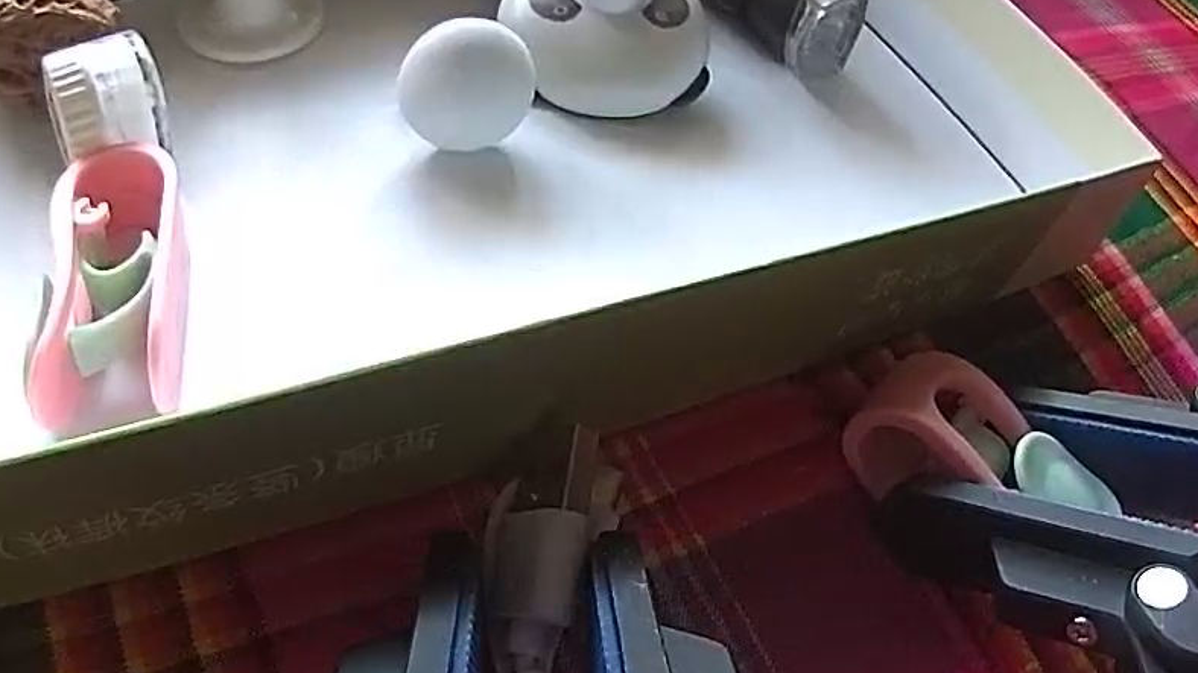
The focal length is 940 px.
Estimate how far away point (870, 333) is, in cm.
15.7
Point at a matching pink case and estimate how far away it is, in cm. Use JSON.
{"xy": [110, 293], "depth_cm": 13.3}
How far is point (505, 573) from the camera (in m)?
0.115
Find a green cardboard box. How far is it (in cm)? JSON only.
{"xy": [376, 444], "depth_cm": 11.6}
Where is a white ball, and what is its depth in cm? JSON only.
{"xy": [465, 81], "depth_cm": 16.7}
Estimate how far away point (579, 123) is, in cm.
19.0
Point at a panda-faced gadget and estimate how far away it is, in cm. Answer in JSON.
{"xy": [604, 35], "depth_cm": 18.5}
